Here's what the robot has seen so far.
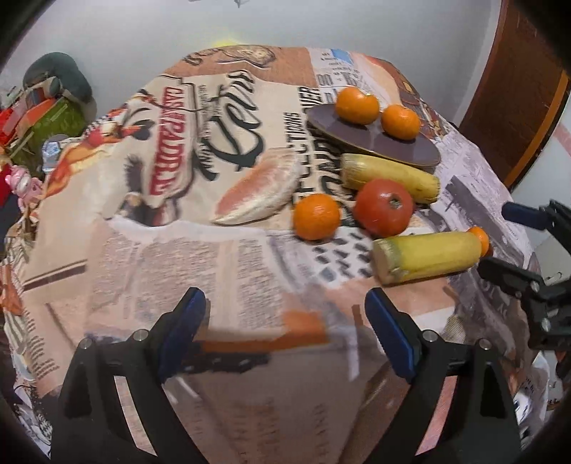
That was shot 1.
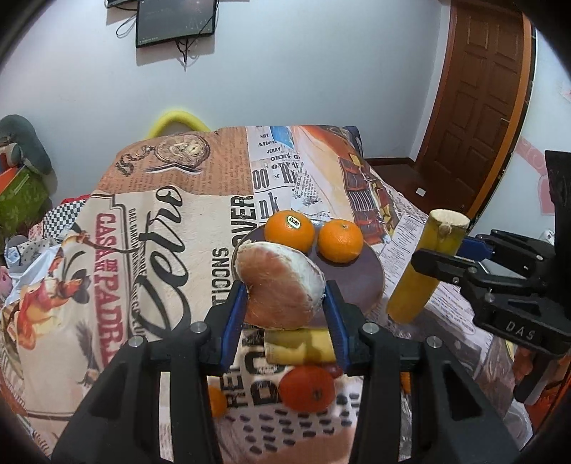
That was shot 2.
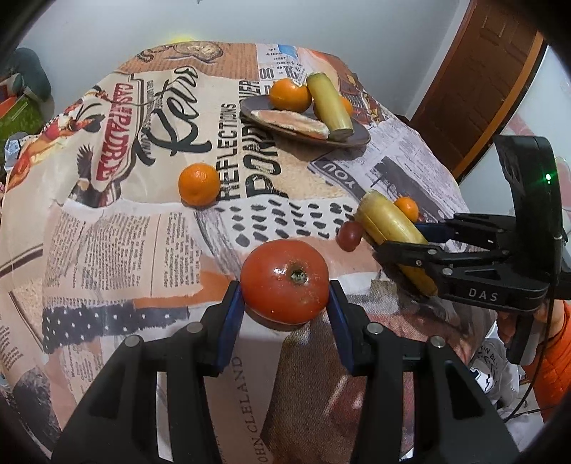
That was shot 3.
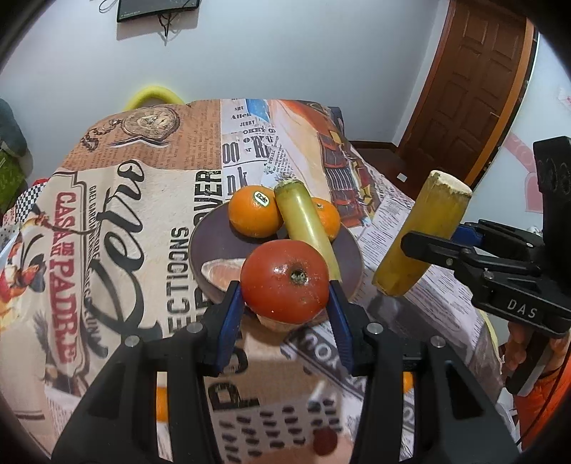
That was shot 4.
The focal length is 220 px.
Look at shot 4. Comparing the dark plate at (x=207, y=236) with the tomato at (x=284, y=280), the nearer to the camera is the tomato.
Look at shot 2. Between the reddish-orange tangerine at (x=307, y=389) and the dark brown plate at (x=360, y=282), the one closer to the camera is the reddish-orange tangerine.
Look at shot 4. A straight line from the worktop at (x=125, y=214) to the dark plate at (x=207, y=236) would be 12 centimetres long.
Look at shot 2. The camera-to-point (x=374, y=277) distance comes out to 26 centimetres.
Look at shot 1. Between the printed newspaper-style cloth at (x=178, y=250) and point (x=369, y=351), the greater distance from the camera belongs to the printed newspaper-style cloth at (x=178, y=250).
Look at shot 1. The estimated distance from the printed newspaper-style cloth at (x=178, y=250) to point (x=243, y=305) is 6 centimetres.
